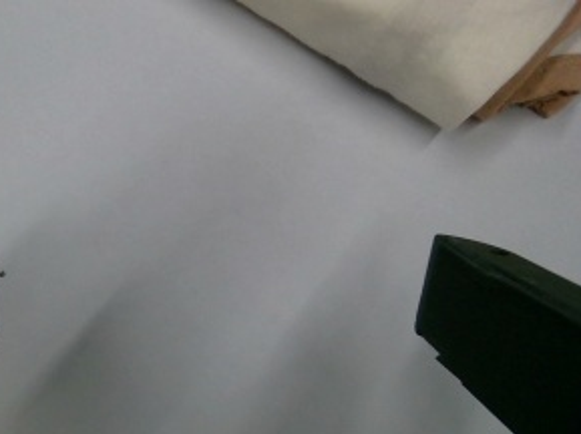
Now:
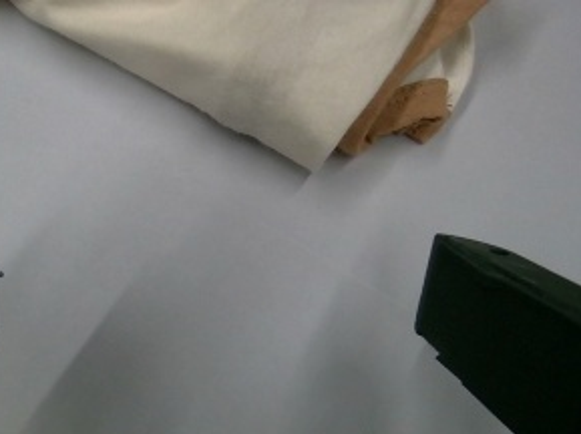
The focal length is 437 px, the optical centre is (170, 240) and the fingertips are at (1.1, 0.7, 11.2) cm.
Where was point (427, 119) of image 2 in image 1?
[562, 93]
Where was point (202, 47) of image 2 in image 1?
out of view
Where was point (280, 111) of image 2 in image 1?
[431, 66]
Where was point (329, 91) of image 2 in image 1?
[485, 52]
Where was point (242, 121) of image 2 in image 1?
[385, 74]
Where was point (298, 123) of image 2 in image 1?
[448, 79]
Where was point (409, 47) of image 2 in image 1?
[566, 18]
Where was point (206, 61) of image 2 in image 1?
[362, 10]
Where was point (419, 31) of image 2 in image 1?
[575, 4]
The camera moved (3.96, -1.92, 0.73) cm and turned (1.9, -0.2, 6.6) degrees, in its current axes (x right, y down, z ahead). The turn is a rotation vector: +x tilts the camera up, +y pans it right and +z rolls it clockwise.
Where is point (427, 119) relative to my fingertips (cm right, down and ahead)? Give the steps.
Match in image 1: (562, 93)
Lens distortion: small
Corrected for the turn = (562, 93) rotated by (-1.9, 0.2, -6.6) degrees = (541, 65)
Disparity in x = 541 − 427 = 114 px
Pixels from centre = 541 − 170 = 371 px
Depth = (focal length × move right − pixels from centre × move ahead) ÷ disparity = (437 × 3.96 − 371 × 0.73) ÷ 114 = (1730.52 − 270.83) ÷ 114 = 1459.69 ÷ 114 = 12.8 cm
Right of the camera = (x − centre x) × depth ÷ focal length = (427 − 170) × 12.8 ÷ 437 = 7.5 cm
Down from the camera = (y − centre y) × depth ÷ focal length = (119 − 240) × 12.8 ÷ 437 = -3.5 cm
Offset = (right, down, depth) − fingertips = (7.5, -3.5, 12.8) − (1.1, 0.7, 11.2) = (6.4, -4.2, 1.6) cm
Between the fingers? no
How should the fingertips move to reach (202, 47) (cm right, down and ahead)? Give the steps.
Match in image 1: out of view, so can't triangulate
Estimated depth ≈ 12.3 cm
Right of the camera = (x − centre x) × depth ÷ focal length = (202 − 170) × 12.3 ÷ 437 = 0.9 cm
Down from the camera = (y − centre y) × depth ÷ focal length = (47 − 240) × 12.3 ÷ 437 = -5.4 cm
Offset = (right, down, depth) − fingertips = (0.9, -5.4, 12.3) − (1.1, 0.7, 11.2) = (-0.2, -6.1, 1.1) cm
Between the fingers? no
